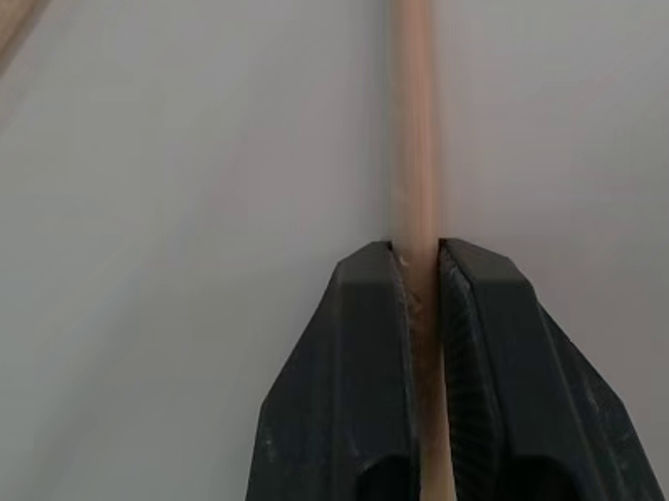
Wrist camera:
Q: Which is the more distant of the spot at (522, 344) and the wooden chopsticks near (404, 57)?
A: the wooden chopsticks near (404, 57)
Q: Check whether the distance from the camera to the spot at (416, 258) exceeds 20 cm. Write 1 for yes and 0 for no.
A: 0
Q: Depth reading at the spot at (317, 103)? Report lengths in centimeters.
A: roughly 10.2 cm
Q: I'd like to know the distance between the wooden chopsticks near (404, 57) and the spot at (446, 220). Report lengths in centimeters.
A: roughly 2.6 cm
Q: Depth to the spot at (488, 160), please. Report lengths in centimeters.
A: roughly 9.8 cm
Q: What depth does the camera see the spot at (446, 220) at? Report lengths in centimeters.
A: roughly 9.8 cm
